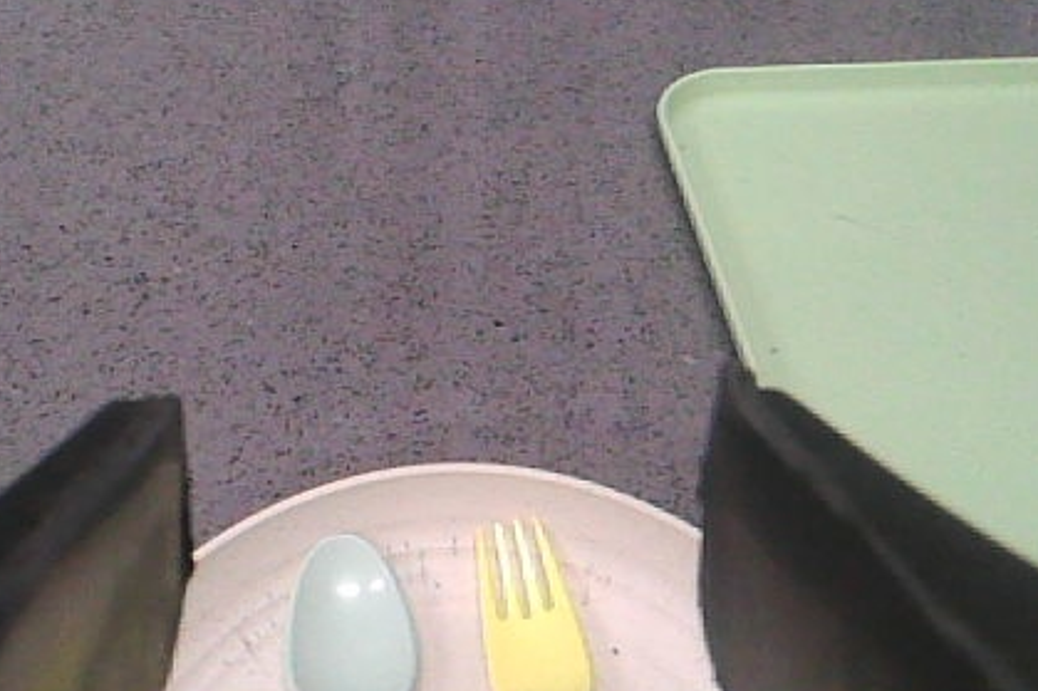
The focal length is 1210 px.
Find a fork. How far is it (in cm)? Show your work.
Position in the image: (538, 652)
Opposite edges: (492, 687), (593, 673)
Size in pixels = √((593 − 492)² + (687 − 673)²) = 102 px
True size ≈ 2.5 cm
Depth = focal length × true size ÷ size in pixels = 1210 × 2.5 ÷ 102 = 29.7 cm
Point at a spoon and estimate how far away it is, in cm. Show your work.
Position in the image: (350, 632)
Opposite edges: (291, 686), (412, 686)
Size in pixels = 412 − 291 = 121 px
True size ≈ 3.0 cm
Depth = focal length × true size ÷ size in pixels = 1210 × 3.0 ÷ 121 = 30.0 cm
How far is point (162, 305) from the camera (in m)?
0.41
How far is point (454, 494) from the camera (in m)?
0.33
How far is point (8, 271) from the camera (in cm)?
42.6
